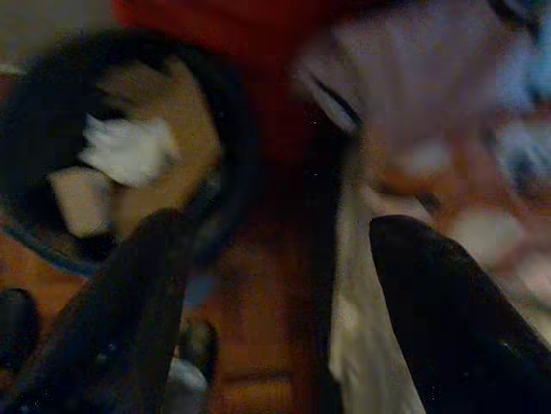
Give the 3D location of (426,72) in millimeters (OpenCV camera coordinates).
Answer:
(129, -112, 292)

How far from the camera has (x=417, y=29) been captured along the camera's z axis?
0.301 m

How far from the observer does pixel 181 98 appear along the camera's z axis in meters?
0.489

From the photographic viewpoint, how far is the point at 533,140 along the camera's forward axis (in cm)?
23.8

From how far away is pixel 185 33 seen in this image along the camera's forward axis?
1.359 ft

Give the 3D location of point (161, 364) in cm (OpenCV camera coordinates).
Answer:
(-2.3, 3.2, 6.9)

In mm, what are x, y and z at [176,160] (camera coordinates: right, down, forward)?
(-142, -62, 501)

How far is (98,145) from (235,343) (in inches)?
16.07

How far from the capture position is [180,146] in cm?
50.2

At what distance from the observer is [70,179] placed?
436 millimetres

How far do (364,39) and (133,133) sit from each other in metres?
0.358

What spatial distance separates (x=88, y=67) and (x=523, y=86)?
0.473m

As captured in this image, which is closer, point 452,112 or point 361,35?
point 452,112

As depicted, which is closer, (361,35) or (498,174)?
(498,174)

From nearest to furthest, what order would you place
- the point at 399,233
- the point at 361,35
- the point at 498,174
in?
1. the point at 399,233
2. the point at 498,174
3. the point at 361,35

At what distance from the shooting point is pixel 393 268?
3.43 inches

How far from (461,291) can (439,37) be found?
29.3cm

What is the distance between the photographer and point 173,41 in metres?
0.432

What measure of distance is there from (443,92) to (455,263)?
25.0 cm

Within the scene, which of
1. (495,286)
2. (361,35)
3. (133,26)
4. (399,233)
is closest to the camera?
(495,286)

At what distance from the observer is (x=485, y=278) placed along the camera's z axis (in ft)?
0.225

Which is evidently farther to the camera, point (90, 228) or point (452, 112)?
point (90, 228)

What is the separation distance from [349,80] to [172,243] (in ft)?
1.141
